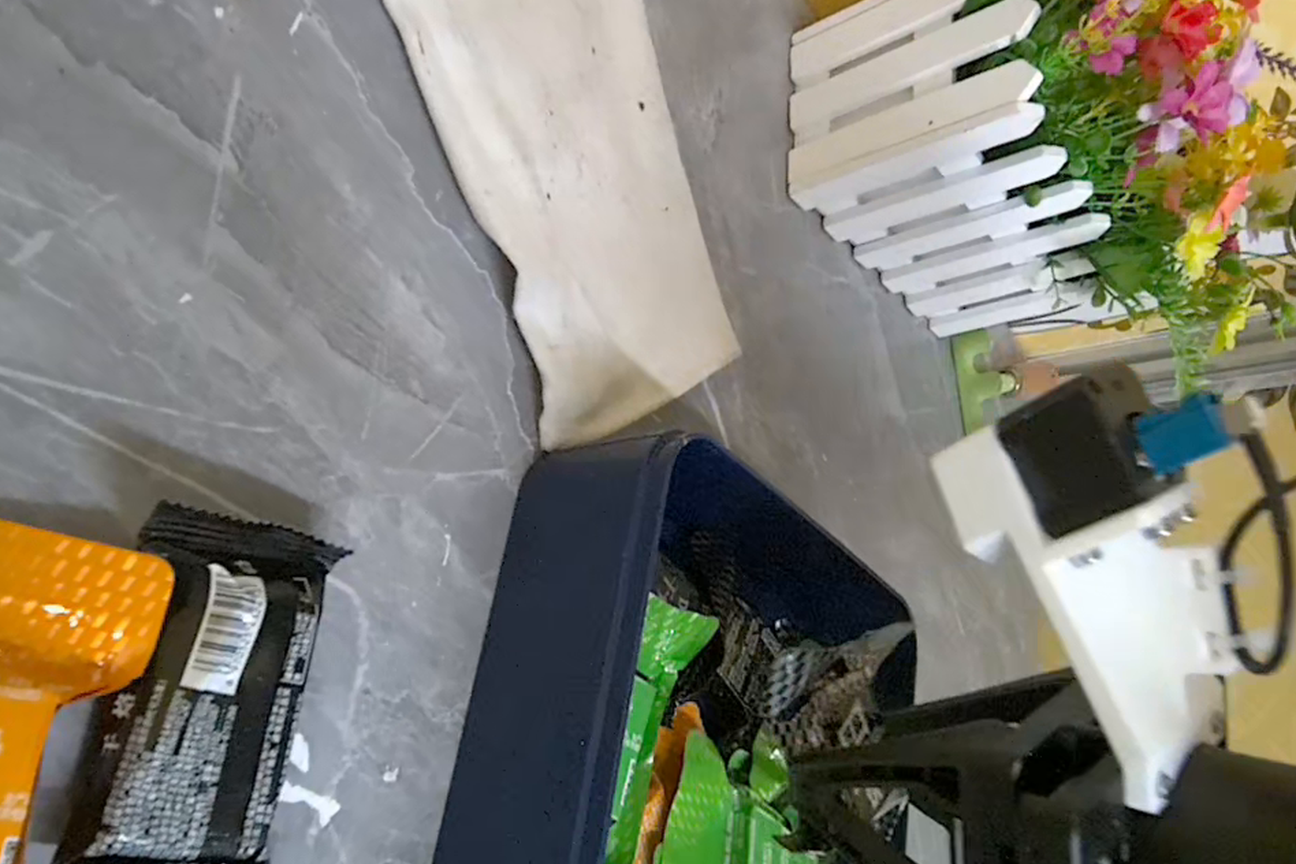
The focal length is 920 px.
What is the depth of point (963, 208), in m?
0.478
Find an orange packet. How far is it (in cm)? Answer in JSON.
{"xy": [666, 768], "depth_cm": 31.4}
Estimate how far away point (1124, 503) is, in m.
0.210
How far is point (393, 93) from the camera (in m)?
0.278
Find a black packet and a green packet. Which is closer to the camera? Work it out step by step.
Black packet: pixel (174, 803), depth ≈ 19.4 cm
Green packet: pixel (676, 632), depth ≈ 30.1 cm
Comparison: 19.4 < 30.1
Answer: black packet
